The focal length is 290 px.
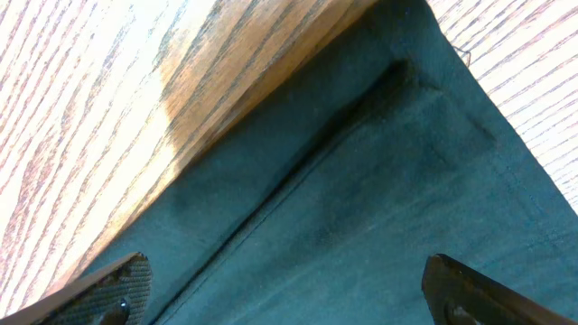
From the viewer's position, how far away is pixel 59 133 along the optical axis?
147mm

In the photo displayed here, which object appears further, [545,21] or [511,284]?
[511,284]

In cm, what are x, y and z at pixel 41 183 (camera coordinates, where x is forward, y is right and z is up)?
(16.3, -13.8, -1.3)

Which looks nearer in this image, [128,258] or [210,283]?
[128,258]

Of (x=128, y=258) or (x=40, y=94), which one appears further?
(x=40, y=94)

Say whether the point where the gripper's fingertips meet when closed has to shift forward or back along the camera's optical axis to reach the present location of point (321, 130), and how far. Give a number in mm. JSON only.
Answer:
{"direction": "forward", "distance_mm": 49}

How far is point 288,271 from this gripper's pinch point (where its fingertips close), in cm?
10.6

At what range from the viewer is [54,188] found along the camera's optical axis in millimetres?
165

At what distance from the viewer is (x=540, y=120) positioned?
14.0 centimetres

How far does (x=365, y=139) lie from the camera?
14.6cm

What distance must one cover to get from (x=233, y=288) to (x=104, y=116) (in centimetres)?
13.6

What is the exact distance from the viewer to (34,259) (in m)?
0.193

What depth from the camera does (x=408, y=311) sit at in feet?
0.700

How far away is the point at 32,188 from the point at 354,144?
181 millimetres

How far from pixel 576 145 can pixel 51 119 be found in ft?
0.863

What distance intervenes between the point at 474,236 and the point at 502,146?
0.202ft

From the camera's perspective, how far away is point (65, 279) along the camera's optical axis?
0.203 metres

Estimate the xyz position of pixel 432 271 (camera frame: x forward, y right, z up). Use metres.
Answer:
(0.091, 0.045, -0.034)

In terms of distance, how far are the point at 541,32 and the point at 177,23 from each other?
0.152 m

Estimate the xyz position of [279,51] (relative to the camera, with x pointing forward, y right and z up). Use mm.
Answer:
(127, -3, 47)

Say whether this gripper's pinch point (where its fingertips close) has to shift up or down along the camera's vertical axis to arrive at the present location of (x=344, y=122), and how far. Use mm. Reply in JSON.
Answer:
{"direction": "up", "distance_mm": 54}

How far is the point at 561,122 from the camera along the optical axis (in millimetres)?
141

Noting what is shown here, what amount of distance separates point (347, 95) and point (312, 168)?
0.137 ft

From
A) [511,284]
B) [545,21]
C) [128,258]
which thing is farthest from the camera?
[511,284]

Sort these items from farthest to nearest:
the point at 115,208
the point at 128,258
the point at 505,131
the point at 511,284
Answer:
the point at 511,284
the point at 115,208
the point at 505,131
the point at 128,258

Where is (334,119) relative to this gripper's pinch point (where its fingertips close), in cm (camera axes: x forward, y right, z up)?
(4.7, 2.3, 5.5)

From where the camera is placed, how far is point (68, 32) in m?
0.124
